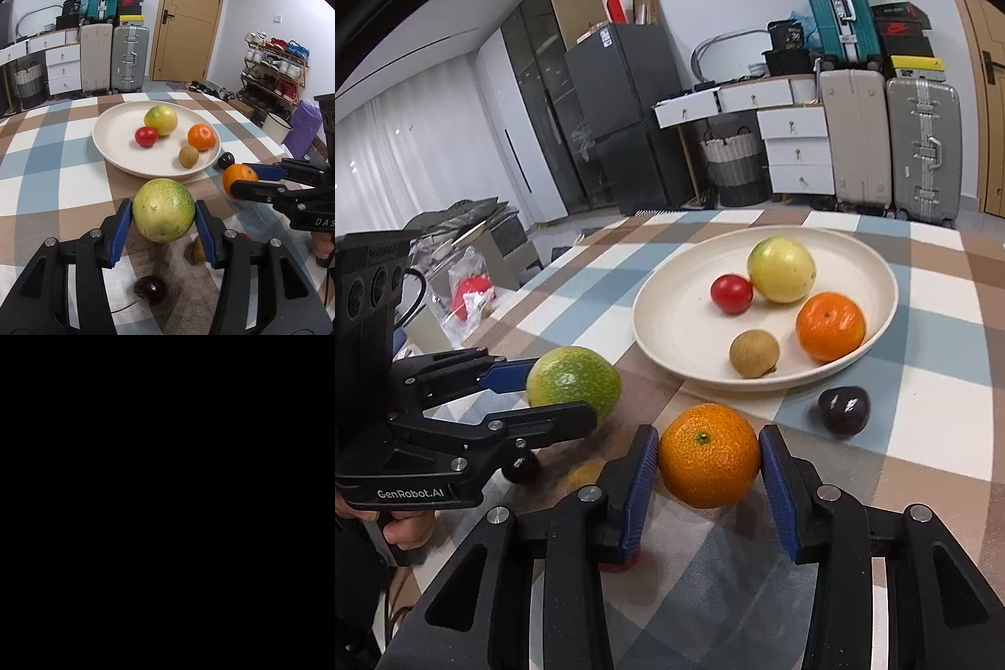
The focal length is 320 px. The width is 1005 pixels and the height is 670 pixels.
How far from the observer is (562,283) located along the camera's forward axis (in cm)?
41.6

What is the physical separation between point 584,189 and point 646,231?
2.52m

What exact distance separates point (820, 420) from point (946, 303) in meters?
0.15

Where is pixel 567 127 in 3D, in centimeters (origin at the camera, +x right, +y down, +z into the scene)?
(-90.6, -174.3, 214.9)

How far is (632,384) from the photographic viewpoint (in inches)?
8.60

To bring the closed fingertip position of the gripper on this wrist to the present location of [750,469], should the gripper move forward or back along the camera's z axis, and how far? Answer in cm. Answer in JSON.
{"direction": "back", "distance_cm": 2.8}

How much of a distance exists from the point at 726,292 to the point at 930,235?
0.25 meters

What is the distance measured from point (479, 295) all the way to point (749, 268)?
2.408 ft

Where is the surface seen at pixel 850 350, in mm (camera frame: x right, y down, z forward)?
(98, 7, 153)

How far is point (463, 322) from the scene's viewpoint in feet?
2.31

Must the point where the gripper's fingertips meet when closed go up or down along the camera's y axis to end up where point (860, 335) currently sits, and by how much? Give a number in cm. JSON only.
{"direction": "up", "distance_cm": 4.6}

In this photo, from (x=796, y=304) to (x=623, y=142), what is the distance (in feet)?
7.05

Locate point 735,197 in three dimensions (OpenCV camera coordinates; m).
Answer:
(0.370, -0.827, 1.729)

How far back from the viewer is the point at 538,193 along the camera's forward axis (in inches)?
115.99

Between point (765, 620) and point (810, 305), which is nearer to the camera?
point (765, 620)

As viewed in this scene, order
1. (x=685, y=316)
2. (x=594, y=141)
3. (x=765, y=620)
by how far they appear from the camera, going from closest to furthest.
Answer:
(x=765, y=620) → (x=685, y=316) → (x=594, y=141)

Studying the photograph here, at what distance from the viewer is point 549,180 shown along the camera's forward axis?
2727 millimetres

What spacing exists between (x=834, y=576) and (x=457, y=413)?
346 mm

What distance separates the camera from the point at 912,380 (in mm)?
143

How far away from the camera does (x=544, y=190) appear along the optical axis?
288.6 cm

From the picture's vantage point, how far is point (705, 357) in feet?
0.69

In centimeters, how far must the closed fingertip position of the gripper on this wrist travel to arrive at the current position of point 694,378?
4.8

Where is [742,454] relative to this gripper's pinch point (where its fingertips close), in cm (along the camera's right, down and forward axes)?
(0.7, -0.6, -2.9)

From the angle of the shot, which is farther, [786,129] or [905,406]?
[786,129]

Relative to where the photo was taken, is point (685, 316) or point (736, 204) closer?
point (685, 316)

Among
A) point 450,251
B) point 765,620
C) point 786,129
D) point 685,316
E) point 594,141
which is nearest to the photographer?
point 765,620

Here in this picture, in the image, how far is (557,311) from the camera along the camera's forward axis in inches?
13.83
